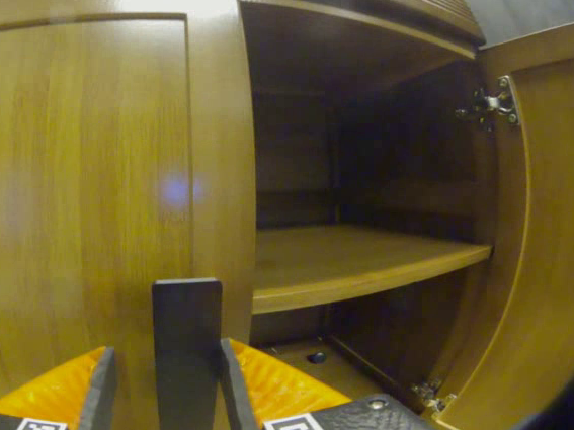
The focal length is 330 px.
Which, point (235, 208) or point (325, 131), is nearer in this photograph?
point (235, 208)

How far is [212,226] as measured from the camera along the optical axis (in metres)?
0.092

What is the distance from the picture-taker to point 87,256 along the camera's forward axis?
78 millimetres

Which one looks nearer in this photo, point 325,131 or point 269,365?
point 269,365

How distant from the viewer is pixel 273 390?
8.2 centimetres

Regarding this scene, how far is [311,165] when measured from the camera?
0.330 meters

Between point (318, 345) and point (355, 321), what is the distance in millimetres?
58

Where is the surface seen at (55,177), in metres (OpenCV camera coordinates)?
(-0.062, -0.011, 0.071)

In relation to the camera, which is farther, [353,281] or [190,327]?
[353,281]

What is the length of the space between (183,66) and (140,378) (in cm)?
11.9

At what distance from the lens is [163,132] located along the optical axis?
8.2 centimetres

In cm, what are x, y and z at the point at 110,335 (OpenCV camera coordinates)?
(-5.2, 4.6, 8.6)

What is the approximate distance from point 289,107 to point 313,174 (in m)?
0.079

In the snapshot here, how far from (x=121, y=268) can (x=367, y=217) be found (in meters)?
0.255

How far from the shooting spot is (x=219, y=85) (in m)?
0.087

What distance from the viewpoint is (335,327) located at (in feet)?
1.155

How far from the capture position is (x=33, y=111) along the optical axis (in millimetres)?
65

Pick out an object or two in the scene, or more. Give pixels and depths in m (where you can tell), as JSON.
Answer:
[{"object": "inner shelf", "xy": [355, 261]}, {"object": "dark upright handle", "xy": [185, 362], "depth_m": 0.089}]
